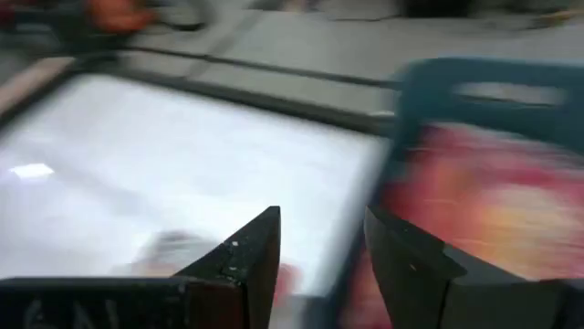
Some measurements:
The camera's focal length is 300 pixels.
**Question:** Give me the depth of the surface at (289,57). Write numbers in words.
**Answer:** seven feet

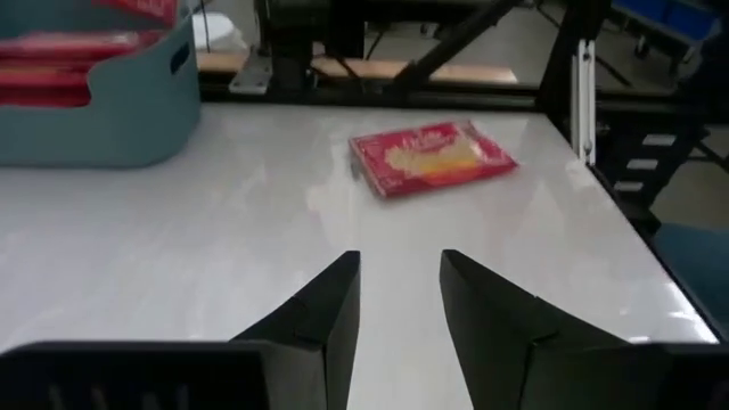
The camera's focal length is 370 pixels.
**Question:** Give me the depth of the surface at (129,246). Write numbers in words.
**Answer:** one foot

